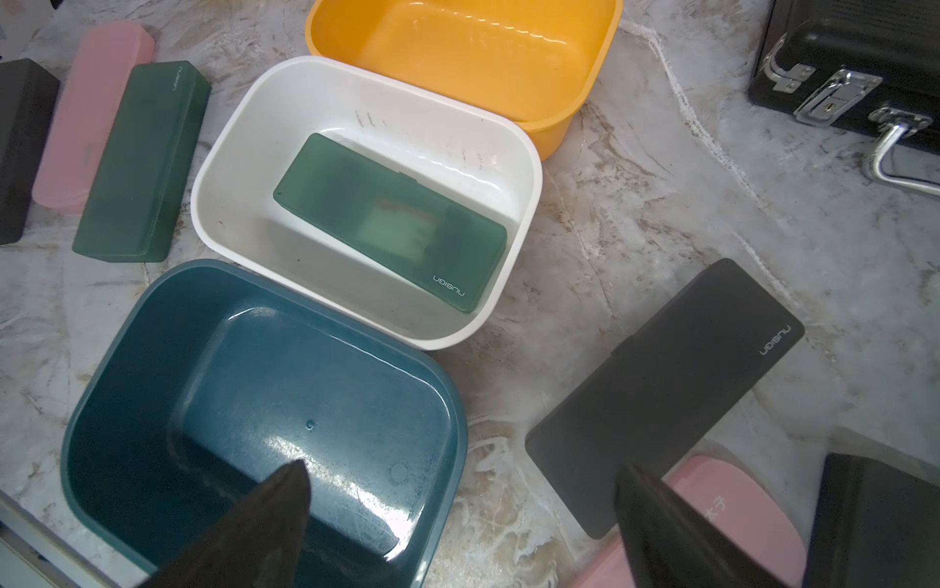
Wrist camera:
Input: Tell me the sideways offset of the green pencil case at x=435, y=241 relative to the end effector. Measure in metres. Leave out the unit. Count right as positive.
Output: -0.023
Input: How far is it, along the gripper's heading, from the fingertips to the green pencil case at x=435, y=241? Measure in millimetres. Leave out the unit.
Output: 186
